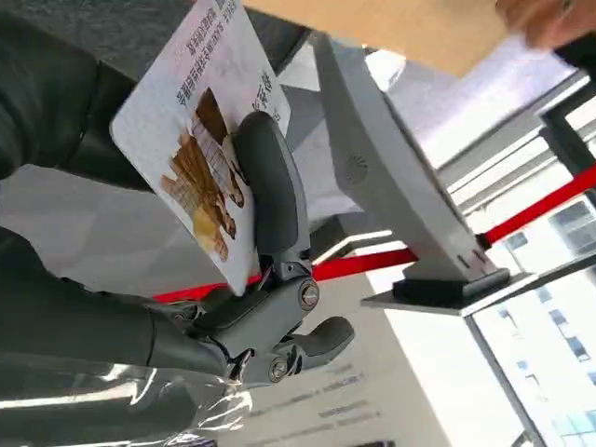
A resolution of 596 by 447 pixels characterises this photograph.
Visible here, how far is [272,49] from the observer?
4.622 ft

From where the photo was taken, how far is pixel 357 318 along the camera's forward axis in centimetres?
329.5

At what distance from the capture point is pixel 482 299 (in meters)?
1.035

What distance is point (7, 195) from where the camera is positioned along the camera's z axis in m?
1.539

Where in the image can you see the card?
(196, 141)
